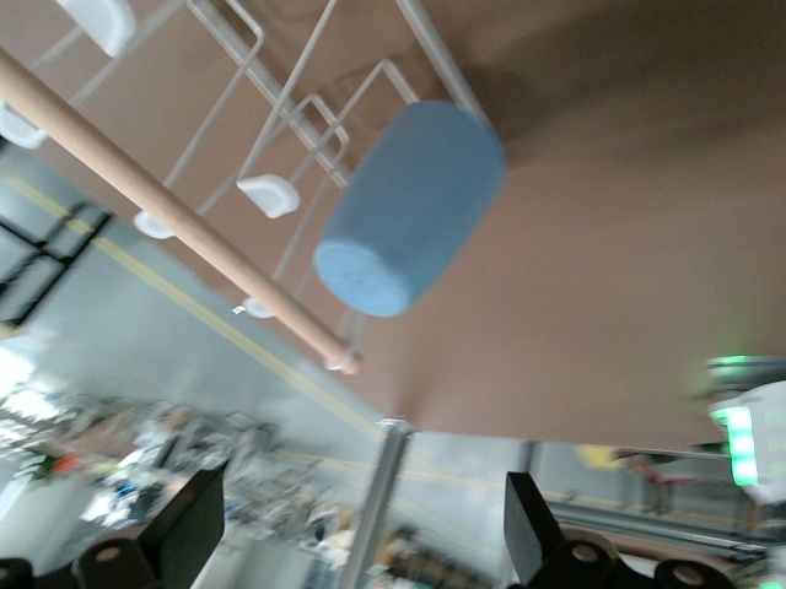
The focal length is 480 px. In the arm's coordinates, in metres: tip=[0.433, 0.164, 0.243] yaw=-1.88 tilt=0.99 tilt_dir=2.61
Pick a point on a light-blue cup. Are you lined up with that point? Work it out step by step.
Light-blue cup: pixel (430, 178)
Where the gripper would land if it went straight down: (457, 203)
Offset right in the picture ~ -0.014 m
Offset up in the picture ~ 0.009 m
Picture right, in the arm's axes = (cos(yaw), sin(yaw)) = (cos(-1.88), sin(-1.88)) = (-0.304, -0.953)
Picture up, in the arm's axes = (-sin(yaw), cos(yaw)) = (0.953, -0.304)
Move = offset right * picture right + offset up * picture up = -0.014 * (-0.304, -0.953) + 0.009 * (0.953, -0.304) = (0.013, 0.011) m
New position = tip + move = (0.433, 0.164) + (0.013, 0.011) = (0.446, 0.175) m
Distance to move = sqrt(0.013**2 + 0.011**2) = 0.017 m
Lined up (within 0.02 m)? 0.017 < 0.02, so yes
